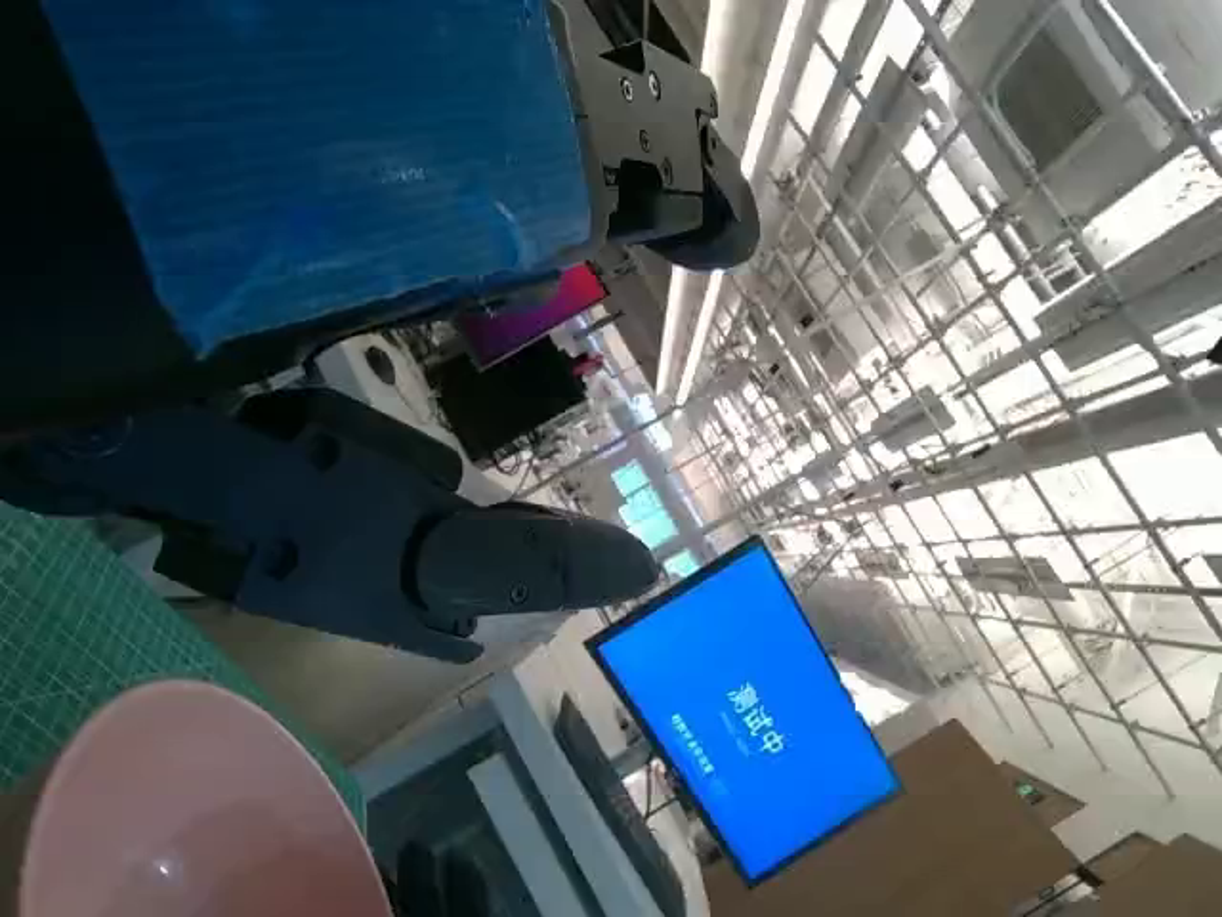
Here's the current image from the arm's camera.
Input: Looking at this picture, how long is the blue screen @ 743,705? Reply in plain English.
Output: The physical length of the blue screen @ 743,705 comes to roughly 1.6 feet.
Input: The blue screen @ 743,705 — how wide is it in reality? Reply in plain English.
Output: The breadth of the blue screen @ 743,705 is about 1.0 feet.
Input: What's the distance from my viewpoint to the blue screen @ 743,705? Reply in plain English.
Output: Looking through the camera, the blue screen @ 743,705 is about 4.0 feet away.
